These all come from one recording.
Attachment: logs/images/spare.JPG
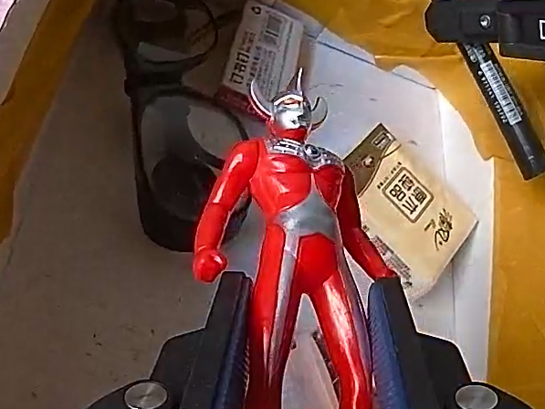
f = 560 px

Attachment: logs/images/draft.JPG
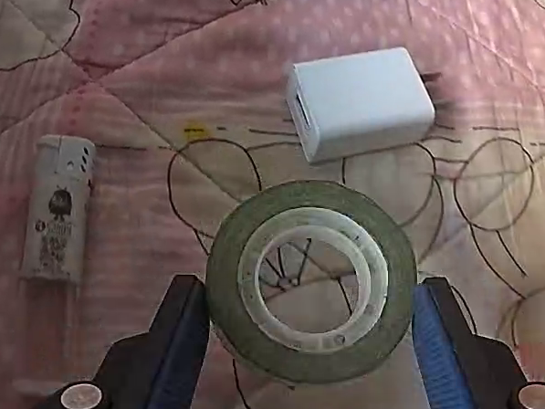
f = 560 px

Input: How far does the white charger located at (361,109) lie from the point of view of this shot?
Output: ~18.1cm
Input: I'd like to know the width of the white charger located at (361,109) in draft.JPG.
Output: ~4.6cm
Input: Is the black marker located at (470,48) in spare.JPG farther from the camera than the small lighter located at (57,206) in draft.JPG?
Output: yes
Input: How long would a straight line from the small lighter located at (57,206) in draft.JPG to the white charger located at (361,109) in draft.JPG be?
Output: ~10.0cm
